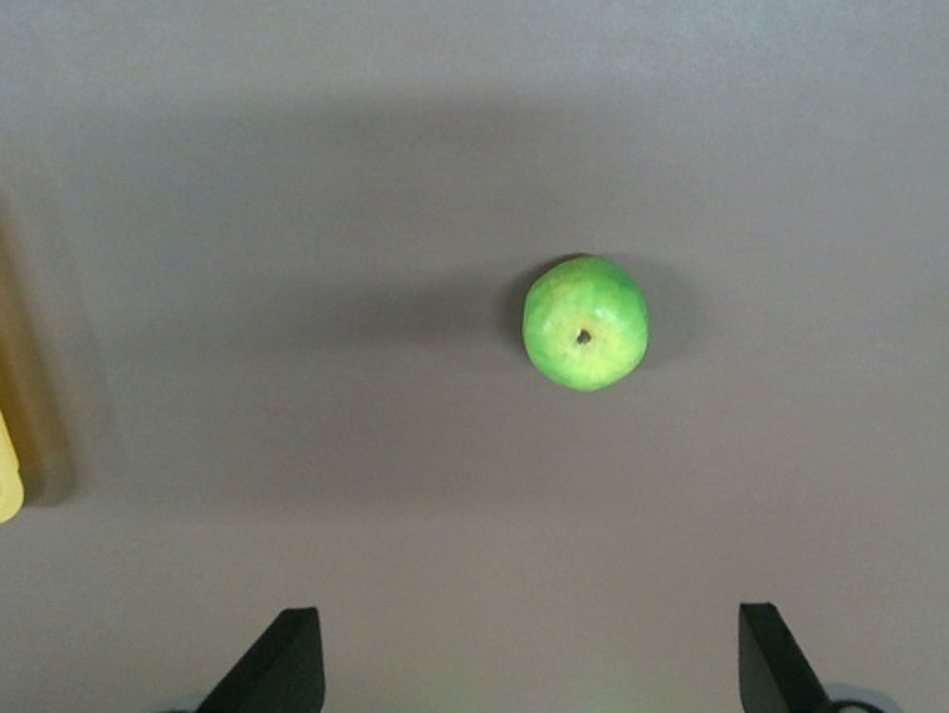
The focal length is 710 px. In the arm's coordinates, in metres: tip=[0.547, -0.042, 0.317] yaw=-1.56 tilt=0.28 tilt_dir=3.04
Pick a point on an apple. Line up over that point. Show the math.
Apple: at (583, 323)
Spot straight below the gripper: (568, 282)
Offset right in the image ≈ 0.009 m
Offset up in the image ≈ -0.021 m
Image right, in the arm's axes = (cos(yaw), sin(yaw)) = (cos(-1.56), sin(-1.56)) = (0.011, -1.000)
Image up, in the arm's axes = (-sin(yaw), cos(yaw)) = (1.000, 0.011)
Move = offset right × image right + offset up × image up = 0.009 × (0.011, -1.000) + (-0.021) × (1.000, 0.011) = (-0.021, -0.009) m
Target = tip + move = (0.547, -0.042) + (-0.021, -0.009) = (0.526, -0.051) m
Distance to move = √((-0.021)² + (-0.009)²) = 0.023 m
Lined up to begin with (within 0.02 m)? 0.023 ≥ 0.02, so no
